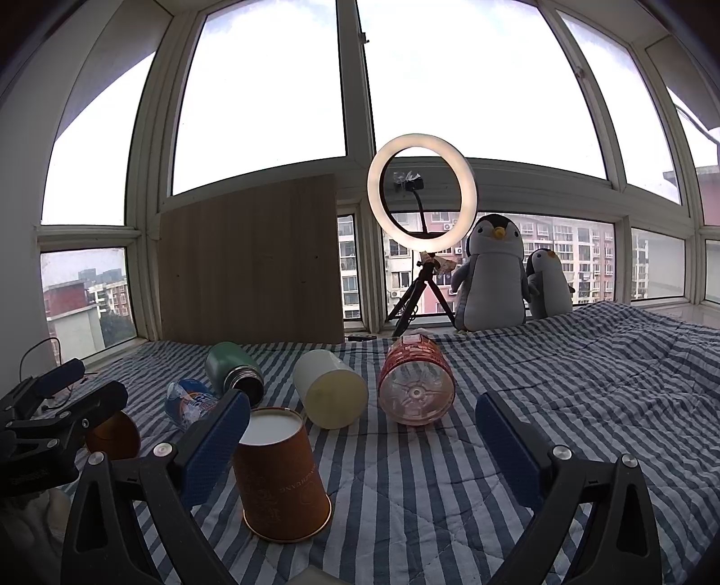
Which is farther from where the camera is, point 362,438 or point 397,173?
point 397,173

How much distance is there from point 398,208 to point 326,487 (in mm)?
587

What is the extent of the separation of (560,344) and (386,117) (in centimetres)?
72.5

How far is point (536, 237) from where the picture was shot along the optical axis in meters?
0.684

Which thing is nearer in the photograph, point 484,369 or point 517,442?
point 517,442

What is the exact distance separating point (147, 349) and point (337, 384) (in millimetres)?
640

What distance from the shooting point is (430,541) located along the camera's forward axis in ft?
0.456

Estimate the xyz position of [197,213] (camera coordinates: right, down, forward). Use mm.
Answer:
(-461, -279, 648)

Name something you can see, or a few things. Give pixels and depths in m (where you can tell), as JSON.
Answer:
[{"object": "red clear-bottomed bottle", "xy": [416, 383]}, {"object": "blanket", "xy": [585, 383], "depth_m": 0.297}, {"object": "orange paper cup", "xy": [281, 477], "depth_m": 0.144}]

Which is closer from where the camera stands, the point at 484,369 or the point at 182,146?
the point at 484,369

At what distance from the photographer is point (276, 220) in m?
0.633

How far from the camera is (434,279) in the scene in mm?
648

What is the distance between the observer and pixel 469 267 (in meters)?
0.645

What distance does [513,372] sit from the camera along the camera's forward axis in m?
0.385

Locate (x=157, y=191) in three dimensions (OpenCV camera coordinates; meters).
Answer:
(-0.676, -0.401, 0.672)

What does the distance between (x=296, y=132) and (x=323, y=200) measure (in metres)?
0.261

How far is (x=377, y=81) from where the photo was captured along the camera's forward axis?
614mm

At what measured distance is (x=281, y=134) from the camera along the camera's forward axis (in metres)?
0.655
